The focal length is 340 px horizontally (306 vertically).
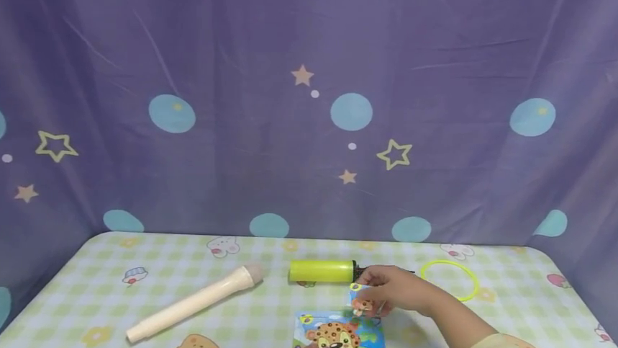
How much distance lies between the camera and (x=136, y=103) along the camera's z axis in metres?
0.594

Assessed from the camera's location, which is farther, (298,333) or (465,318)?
(298,333)

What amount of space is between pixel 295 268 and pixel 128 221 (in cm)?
38.7

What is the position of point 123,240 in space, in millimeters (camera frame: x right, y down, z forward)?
(-401, 160, 762)

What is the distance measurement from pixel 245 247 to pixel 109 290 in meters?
0.254

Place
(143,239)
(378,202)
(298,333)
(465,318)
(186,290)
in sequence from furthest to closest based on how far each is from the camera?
(143,239), (378,202), (186,290), (298,333), (465,318)

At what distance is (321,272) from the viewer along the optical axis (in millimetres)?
638

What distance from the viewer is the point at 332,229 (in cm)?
74.1

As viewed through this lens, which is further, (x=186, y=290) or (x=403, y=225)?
(x=403, y=225)

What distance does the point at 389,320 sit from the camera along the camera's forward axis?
560mm

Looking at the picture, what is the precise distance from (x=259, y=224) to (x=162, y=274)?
0.211 m

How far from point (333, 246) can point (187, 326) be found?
341 millimetres

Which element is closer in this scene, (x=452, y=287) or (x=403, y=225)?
(x=452, y=287)

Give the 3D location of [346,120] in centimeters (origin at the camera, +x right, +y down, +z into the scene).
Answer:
(6.7, -10.3, 60.7)

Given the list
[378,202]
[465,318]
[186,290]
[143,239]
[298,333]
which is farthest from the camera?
[143,239]

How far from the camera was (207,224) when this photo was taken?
0.746m

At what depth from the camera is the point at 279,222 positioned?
0.731 metres

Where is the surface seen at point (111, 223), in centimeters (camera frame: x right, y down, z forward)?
(-42.3, 11.9, 76.3)

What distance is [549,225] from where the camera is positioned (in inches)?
27.64

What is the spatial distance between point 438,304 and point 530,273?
1.177 feet

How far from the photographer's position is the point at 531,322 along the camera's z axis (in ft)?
1.835

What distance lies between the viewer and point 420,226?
72.1cm

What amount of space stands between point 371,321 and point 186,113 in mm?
502
